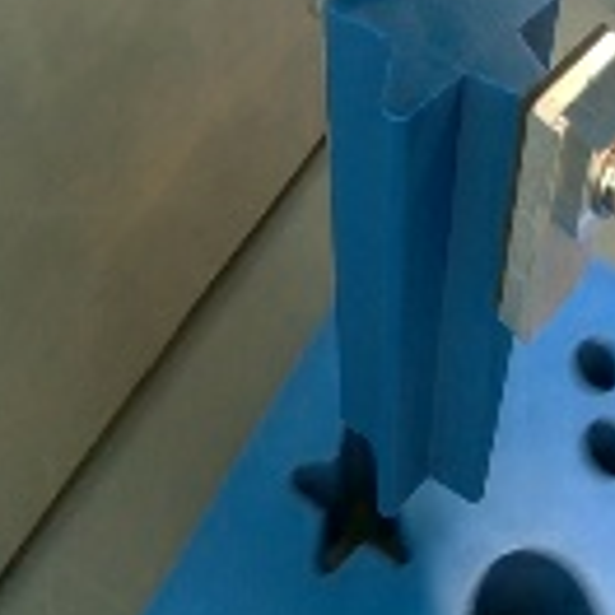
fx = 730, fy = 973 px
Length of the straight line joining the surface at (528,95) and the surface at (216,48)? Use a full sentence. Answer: The 3D distance between the surface at (528,95) and the surface at (216,48) comes to 25.9cm.
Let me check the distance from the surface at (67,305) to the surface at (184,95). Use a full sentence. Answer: The 3D distance between the surface at (67,305) and the surface at (184,95) comes to 8.8cm.
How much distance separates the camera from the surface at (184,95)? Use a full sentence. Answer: The distance from the camera to the surface at (184,95) comes out to 33.8cm.
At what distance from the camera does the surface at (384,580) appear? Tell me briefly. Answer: The camera depth at the surface at (384,580) is 22.4cm.
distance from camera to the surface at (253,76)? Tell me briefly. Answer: The camera depth at the surface at (253,76) is 35.9cm.
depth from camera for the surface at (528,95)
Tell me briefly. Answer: The surface at (528,95) sits 10.9cm from the camera.
